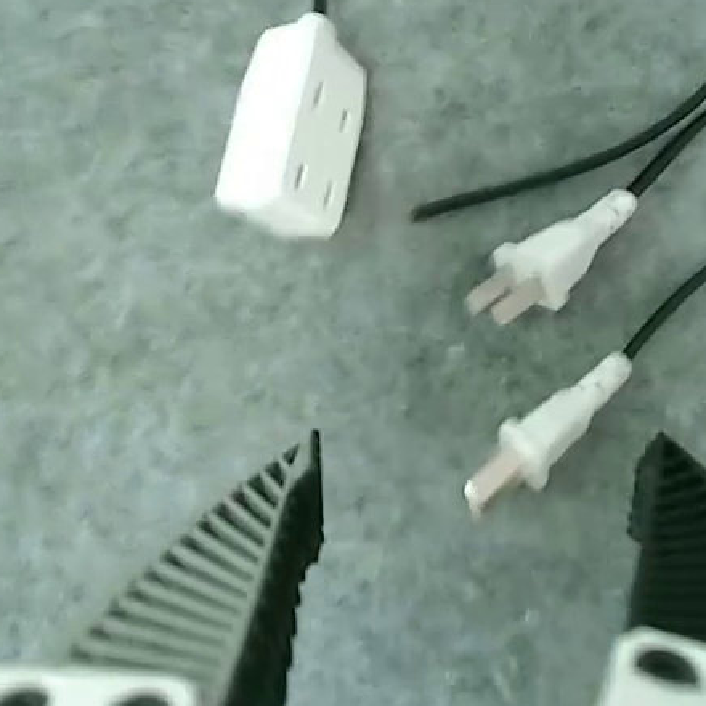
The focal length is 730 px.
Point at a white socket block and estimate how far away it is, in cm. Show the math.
Pixel: (292, 145)
Endpoints: (271, 231), (325, 16)
Apparent span = √((325 − 271)² + (231 − 16)²) = 222 px
Physical span ≈ 5.1 cm
Depth = focal length × physical span / apparent span = 730 × 5.1 / 222 = 16.8 cm
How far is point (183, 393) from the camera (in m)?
0.182
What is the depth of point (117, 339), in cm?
18.4
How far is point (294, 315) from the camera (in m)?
0.179
